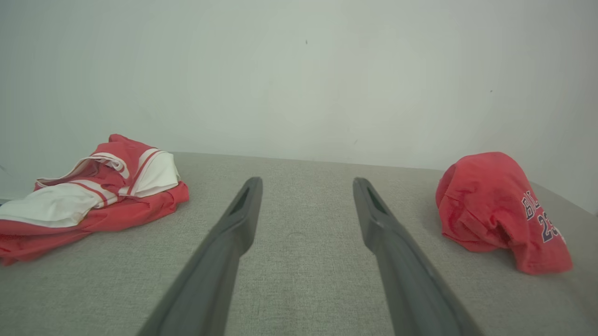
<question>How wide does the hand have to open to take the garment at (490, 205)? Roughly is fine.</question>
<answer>I'd put it at 11cm.</answer>
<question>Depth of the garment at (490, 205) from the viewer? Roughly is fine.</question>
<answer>26cm or so.</answer>
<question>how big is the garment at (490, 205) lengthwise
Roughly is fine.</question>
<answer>It's about 16cm long.</answer>
